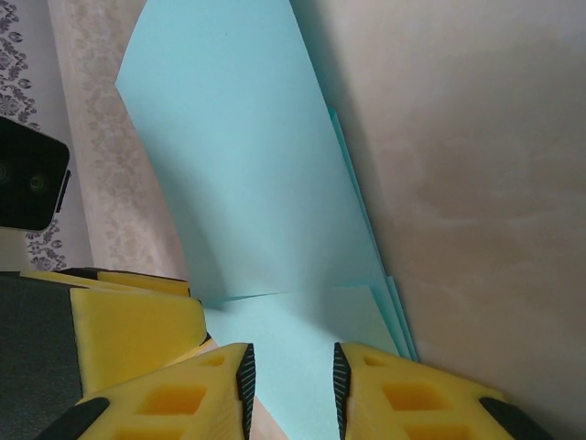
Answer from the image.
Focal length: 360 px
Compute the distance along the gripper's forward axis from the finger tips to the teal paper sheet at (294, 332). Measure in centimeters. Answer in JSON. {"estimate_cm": 1.6}
